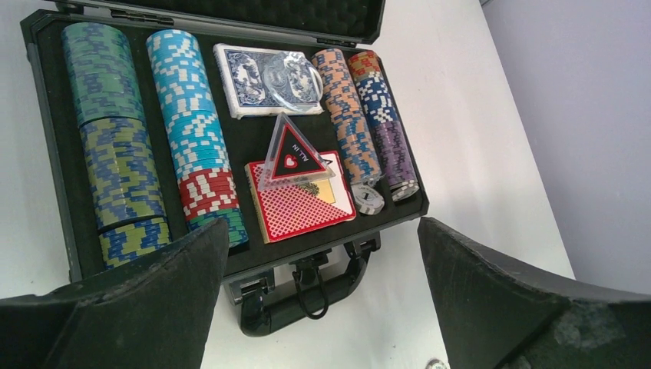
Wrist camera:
Question: my fingertips and the blue deck at pixel (249, 81): how far apart?
Answer: Around 0.183 metres.

Question: Compute the depth of the red deck at pixel (299, 208) in camera coordinates.
Answer: Around 0.275 metres.

Question: Hey, is the handle at pixel (307, 300) within 0.11 metres of your fingertips right now? Return a boolean.
Answer: False

Question: Where does the triangular button at pixel (292, 154) sit laterally compared with the fingertips?
Answer: Left by 0.027 metres.

Question: Depth to the triangular button at pixel (292, 154), please.
Answer: Around 0.272 metres.

Question: Lateral offset, tool tip to the red deck at pixel (299, 208)?
Answer: Left by 0.021 metres.

